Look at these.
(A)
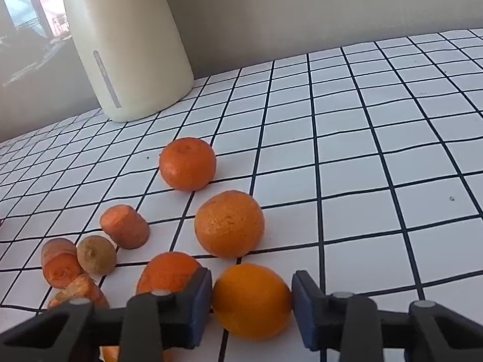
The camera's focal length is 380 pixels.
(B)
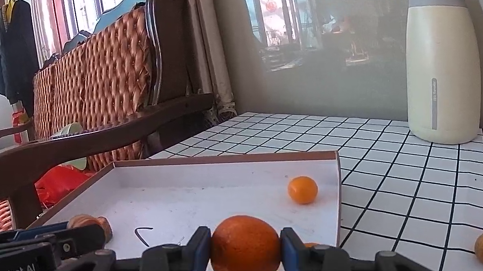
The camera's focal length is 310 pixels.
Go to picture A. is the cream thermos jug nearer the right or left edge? left
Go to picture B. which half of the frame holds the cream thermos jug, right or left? right
